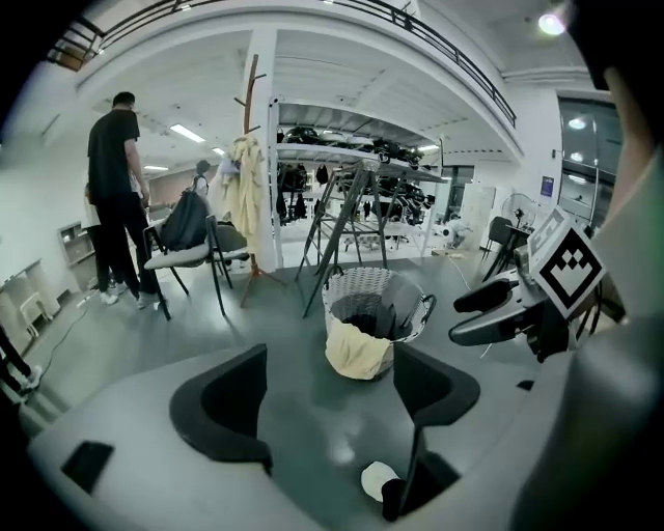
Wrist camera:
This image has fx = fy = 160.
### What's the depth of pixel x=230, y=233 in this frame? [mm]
1297

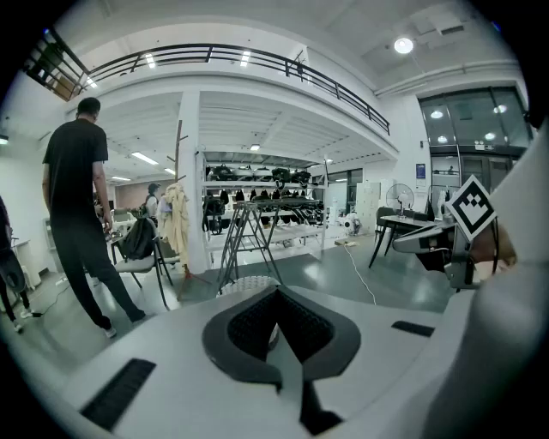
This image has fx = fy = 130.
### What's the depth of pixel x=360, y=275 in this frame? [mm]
1435

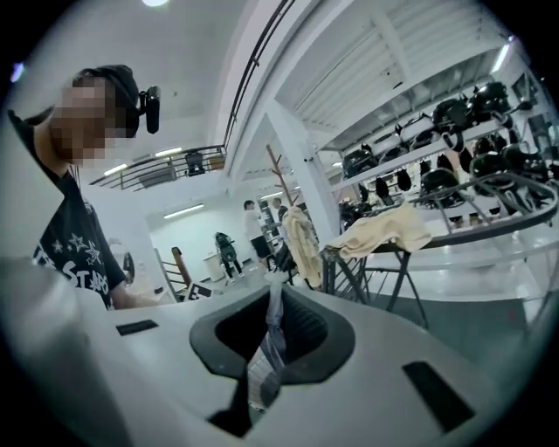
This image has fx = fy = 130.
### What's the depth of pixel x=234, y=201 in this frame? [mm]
4507

